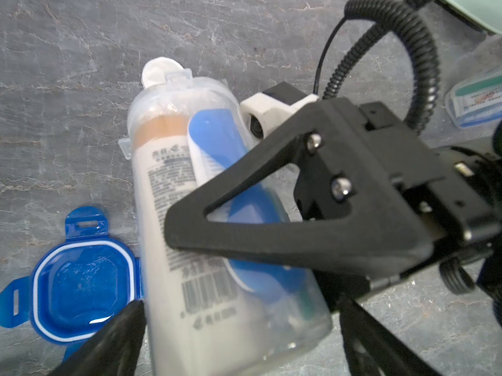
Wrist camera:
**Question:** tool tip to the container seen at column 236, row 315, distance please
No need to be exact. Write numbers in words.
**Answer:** Two centimetres

